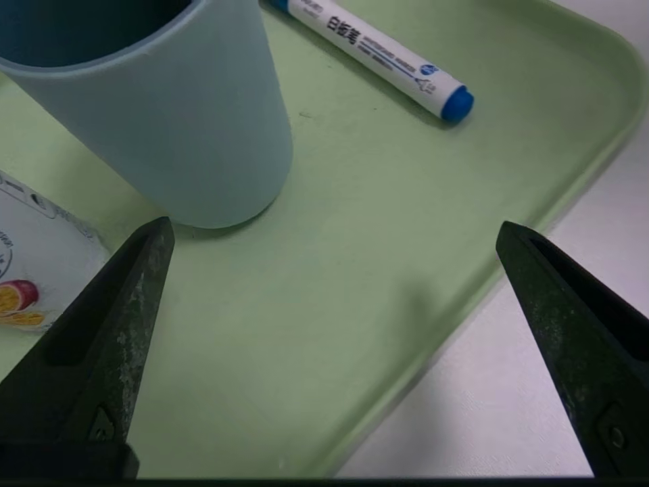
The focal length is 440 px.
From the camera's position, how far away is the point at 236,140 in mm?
137

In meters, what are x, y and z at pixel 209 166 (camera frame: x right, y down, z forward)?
(-0.037, -0.025, 0.138)

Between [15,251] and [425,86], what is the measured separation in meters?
0.168

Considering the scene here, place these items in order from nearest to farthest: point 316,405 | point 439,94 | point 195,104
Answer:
point 195,104 < point 316,405 < point 439,94

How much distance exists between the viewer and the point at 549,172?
0.184 meters

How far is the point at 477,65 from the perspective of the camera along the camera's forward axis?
0.681 feet

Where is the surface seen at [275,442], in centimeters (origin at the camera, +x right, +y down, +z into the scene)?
(-1.8, 7.3, 15.8)

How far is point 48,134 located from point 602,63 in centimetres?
27.4

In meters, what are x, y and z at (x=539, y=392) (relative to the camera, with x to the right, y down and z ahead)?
(0.076, 0.053, 0.157)

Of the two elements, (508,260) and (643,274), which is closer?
(508,260)

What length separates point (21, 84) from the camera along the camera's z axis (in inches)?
3.94

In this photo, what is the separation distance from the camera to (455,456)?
0.499ft

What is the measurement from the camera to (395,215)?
185 millimetres

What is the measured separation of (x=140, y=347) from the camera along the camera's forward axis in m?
0.095

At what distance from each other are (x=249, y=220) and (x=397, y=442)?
0.350ft

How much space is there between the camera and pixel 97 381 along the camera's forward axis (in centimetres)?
7.3

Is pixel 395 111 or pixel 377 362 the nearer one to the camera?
pixel 377 362

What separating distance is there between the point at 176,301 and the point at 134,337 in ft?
0.309

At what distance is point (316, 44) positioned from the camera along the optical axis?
22.4cm

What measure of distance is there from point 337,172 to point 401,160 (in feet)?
0.094

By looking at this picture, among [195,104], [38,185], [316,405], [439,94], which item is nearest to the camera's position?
[195,104]

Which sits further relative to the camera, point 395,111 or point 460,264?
point 395,111

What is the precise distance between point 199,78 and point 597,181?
0.531 feet
